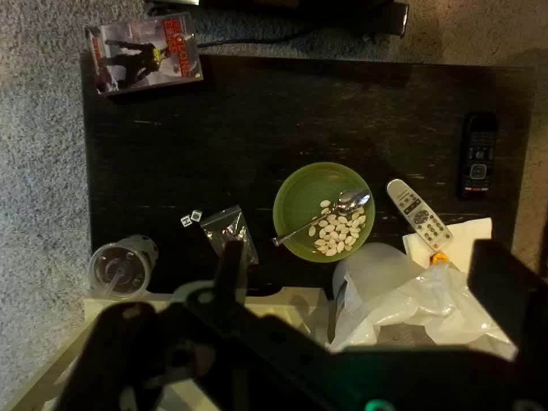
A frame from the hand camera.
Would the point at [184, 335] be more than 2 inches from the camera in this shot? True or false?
true
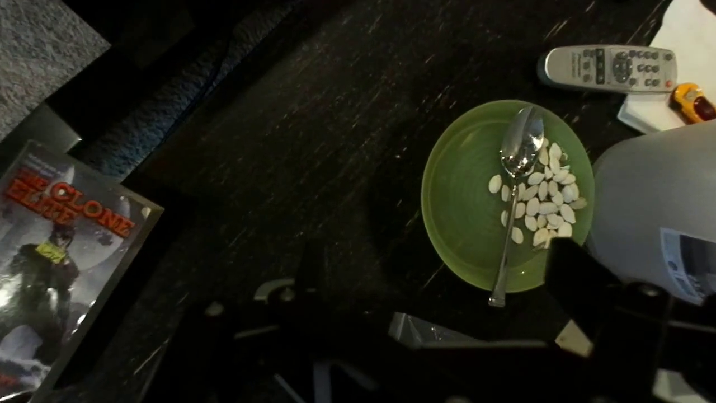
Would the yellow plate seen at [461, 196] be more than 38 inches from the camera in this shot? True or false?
false
